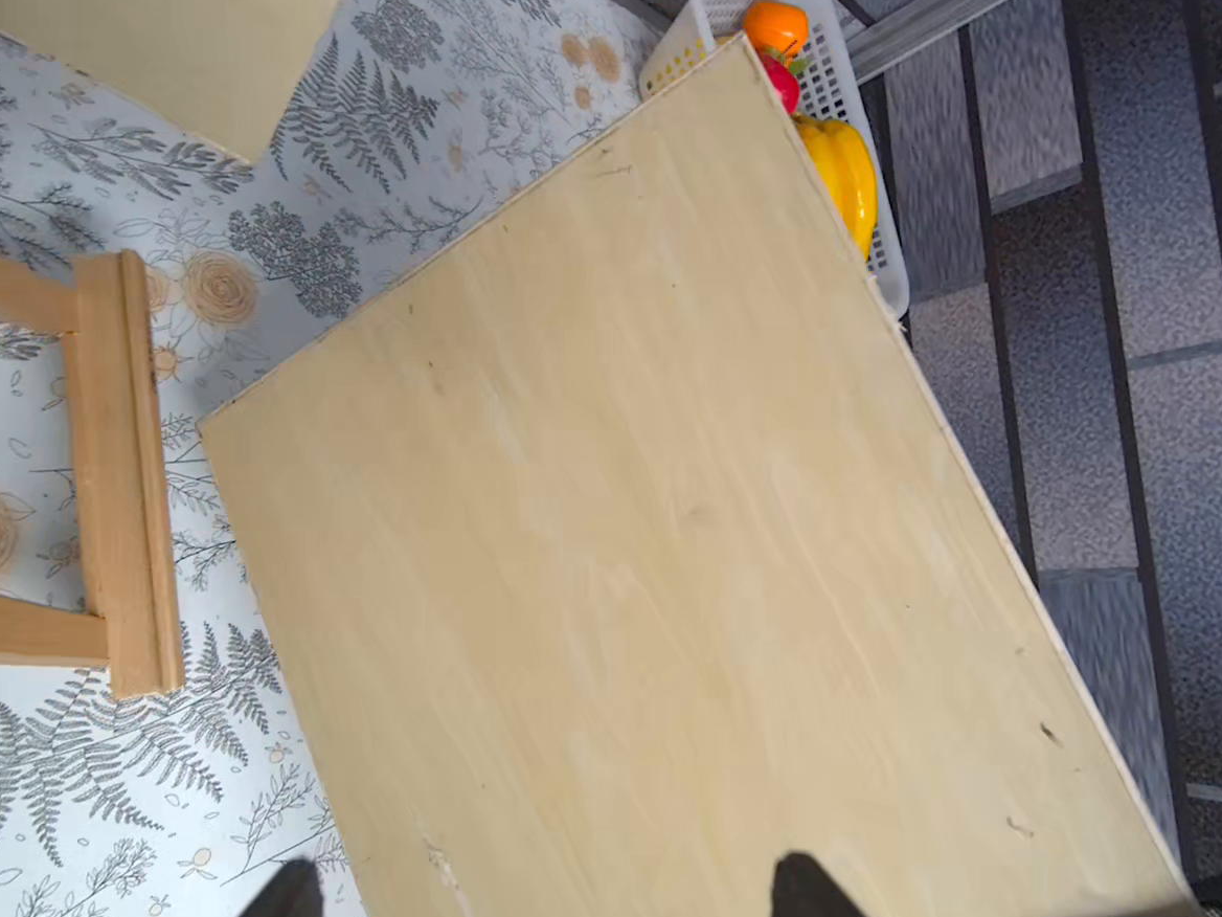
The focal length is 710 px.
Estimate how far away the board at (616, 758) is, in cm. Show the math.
Actual size ≈ 29.2 cm
Edge pixels: (361, 889), (1014, 555)
Size in pixels = √((1014 − 361)² + (889 − 555)²) = 733 px
Depth = focal length × actual size / size in pixels = 710 × 29.2 / 733 = 28.3 cm
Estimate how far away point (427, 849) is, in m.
0.310
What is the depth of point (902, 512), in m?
0.244
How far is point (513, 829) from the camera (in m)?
0.296
